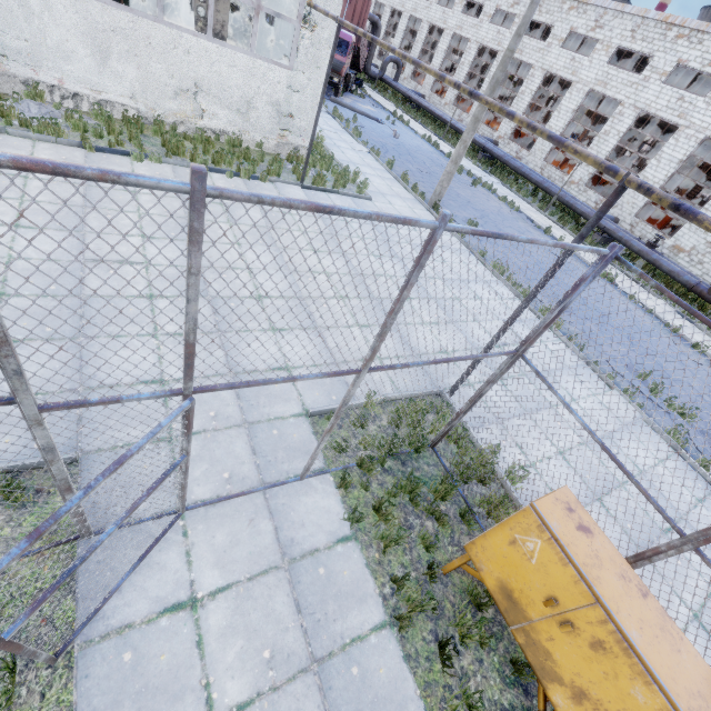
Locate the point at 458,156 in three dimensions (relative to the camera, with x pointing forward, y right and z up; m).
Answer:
(14.53, 4.20, 8.15)

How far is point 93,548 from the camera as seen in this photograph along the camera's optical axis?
2520mm

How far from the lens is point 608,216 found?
24.4 m

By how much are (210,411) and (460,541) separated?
417 cm

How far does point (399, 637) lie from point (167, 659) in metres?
2.45

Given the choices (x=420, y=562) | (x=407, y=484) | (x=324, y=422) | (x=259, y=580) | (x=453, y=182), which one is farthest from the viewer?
(x=453, y=182)

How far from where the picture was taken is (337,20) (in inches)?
377

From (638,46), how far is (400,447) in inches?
1326

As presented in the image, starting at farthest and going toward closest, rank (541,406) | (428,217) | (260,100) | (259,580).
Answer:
(428,217) → (260,100) → (541,406) → (259,580)

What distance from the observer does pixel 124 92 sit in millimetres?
10844

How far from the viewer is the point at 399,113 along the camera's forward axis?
32.1 meters

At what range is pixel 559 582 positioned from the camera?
3361mm

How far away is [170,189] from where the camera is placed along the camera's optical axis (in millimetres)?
1583

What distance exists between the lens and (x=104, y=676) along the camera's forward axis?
316cm

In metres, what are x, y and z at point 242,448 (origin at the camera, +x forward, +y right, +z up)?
(5.08, -1.61, -1.33)

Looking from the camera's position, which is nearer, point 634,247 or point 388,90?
point 634,247

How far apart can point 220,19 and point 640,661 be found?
1597 centimetres

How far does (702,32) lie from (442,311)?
27.8 meters

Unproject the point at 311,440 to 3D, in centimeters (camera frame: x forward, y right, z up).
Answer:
(555, -69, -133)

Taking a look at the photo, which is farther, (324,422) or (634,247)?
(634,247)

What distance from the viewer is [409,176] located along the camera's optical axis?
18.5m

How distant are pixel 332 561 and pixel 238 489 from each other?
152 centimetres

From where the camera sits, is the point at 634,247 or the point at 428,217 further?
the point at 634,247
